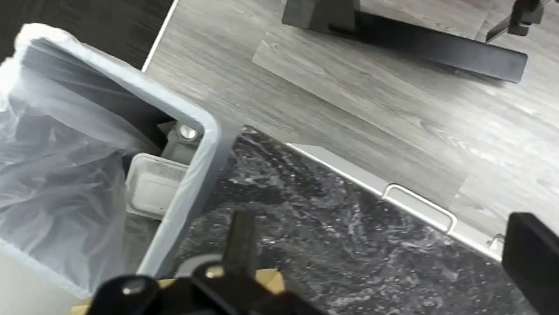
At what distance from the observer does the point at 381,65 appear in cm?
140.9

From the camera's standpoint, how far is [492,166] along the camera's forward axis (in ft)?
4.429

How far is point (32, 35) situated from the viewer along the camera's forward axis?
77.9 centimetres

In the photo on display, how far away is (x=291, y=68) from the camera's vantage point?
4.779ft

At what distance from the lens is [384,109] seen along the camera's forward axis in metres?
1.408

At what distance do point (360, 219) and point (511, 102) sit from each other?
1.037 m

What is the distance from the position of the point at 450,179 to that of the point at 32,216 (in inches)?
43.18

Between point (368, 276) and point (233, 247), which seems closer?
point (233, 247)

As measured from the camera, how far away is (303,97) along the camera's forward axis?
1452 millimetres

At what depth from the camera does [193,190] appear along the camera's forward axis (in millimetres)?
744

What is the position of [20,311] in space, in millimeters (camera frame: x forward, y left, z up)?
(1012, 566, -338)

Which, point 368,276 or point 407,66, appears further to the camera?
point 407,66

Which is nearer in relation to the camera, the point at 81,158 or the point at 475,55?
the point at 81,158

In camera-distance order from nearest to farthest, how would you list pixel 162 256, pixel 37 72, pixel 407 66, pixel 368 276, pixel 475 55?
pixel 368 276
pixel 162 256
pixel 37 72
pixel 475 55
pixel 407 66

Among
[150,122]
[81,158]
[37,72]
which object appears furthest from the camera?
[150,122]

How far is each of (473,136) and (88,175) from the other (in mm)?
1056

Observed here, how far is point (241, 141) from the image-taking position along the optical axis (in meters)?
0.549

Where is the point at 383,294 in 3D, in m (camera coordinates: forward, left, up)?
(0.515, -0.119, -0.157)

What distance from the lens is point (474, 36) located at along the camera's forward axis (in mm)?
1347

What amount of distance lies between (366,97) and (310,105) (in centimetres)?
17.4

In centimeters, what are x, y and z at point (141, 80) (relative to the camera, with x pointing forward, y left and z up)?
(74.9, 21.8, 12.2)

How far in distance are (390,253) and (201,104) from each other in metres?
1.099

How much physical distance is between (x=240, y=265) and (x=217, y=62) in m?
1.426
